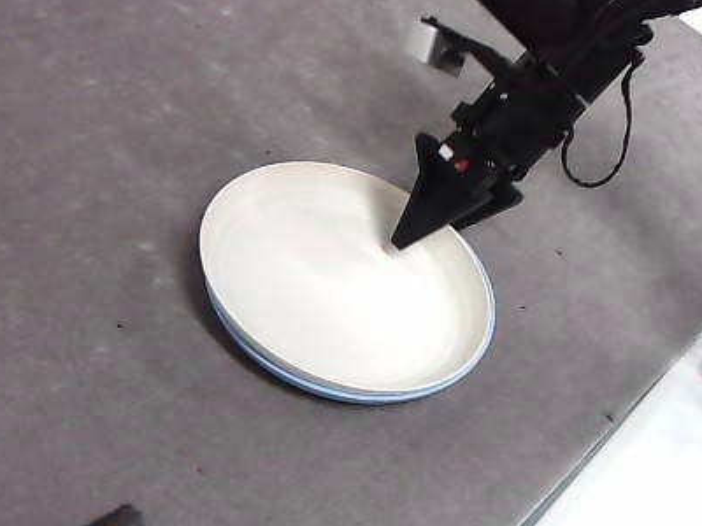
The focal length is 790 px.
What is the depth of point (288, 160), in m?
0.636
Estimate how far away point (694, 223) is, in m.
0.755
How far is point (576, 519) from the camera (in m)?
0.501
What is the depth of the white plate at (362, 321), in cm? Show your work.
True span ≈ 20.5 cm
Edge pixels: (222, 191), (461, 378)
Span in the image = √((461 − 222)² + (378 − 191)²) = 303 px
Depth = focal length × true span ÷ span in the image = 790 × 20.5 ÷ 303 = 53.4 cm
